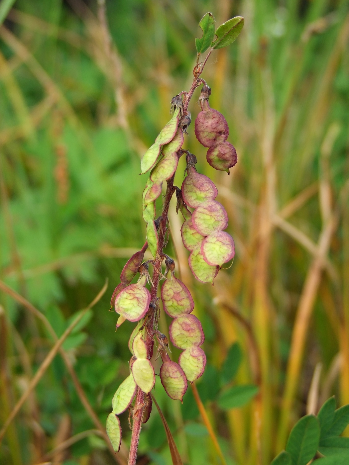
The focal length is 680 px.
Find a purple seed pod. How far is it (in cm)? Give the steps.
Position in the image: (133, 301)
Opposite edges: (125, 317), (145, 276)
Size in the image = √((145 - 125)² + (317 - 276)²) = 46 px
Real size ≈ 1.2 cm
Distance from the camera = focal length · real size / size in the image = 680 · 1.2 / 46 = 17.7 cm
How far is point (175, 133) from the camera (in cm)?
17.8
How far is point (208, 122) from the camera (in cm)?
18.5
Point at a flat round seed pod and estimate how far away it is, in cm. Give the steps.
Position in the image: (176, 298)
Opposite edges: (168, 279), (182, 314)
Size in the image = √((182 - 168)² + (314 - 279)²) = 38 px
Real size ≈ 1.1 cm
Distance from the camera = focal length · real size / size in the image = 680 · 1.1 / 38 = 19.7 cm
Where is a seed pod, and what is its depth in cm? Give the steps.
Position in the image: (210, 126)
Opposite edges: (204, 100), (214, 144)
Size in the image = √((214 - 204)² + (144 - 100)²) = 45 px
Real size ≈ 1.2 cm
Distance from the camera = focal length · real size / size in the image = 680 · 1.2 / 45 = 18.1 cm
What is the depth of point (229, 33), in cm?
18.5
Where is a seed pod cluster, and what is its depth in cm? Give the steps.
Position in the image: (160, 172)
Opposite edges: (152, 253), (177, 96)
Size in the image = √((177 - 152)² + (253 - 96)²) = 159 px
Real size ≈ 4.2 cm
Distance from the camera = focal length · real size / size in the image = 680 · 4.2 / 159 = 18.0 cm
